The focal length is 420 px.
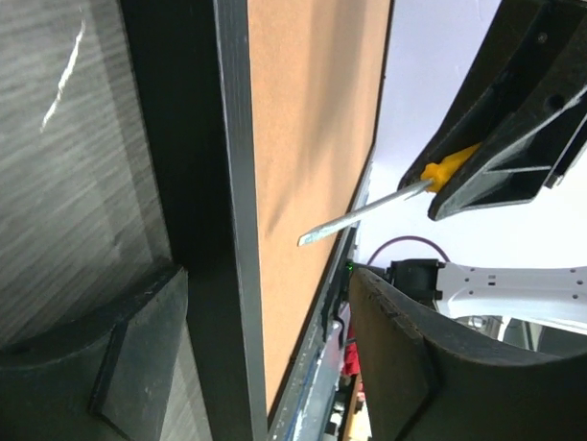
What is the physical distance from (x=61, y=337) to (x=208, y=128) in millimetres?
61

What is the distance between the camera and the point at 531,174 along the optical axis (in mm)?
251

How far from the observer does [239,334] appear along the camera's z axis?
0.157 meters

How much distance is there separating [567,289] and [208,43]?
20.95 inches

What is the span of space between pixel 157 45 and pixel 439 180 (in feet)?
0.564

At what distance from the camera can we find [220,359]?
0.561 feet

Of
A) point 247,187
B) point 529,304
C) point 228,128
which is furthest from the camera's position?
point 529,304

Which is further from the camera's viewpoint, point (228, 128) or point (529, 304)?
point (529, 304)

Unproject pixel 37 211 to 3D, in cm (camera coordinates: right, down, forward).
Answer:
(-5.5, -0.2, 8.5)

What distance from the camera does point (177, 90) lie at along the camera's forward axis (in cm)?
10.6

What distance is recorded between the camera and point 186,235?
135 millimetres

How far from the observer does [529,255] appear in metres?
0.852

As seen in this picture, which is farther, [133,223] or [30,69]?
[133,223]

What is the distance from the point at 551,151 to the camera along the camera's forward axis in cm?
23.8

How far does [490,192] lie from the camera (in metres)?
0.251

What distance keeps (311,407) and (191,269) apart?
51.0 centimetres

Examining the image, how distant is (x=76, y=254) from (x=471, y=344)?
0.090m

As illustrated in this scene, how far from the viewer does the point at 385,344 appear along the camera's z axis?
0.321ft

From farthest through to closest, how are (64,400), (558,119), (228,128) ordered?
1. (558,119)
2. (228,128)
3. (64,400)

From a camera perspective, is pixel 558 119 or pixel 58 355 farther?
pixel 558 119

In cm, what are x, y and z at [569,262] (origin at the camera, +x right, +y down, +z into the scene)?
(54.1, 8.3, 83.6)

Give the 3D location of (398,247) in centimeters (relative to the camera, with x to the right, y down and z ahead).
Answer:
(23.3, 6.0, 94.0)

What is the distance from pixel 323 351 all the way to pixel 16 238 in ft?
1.880
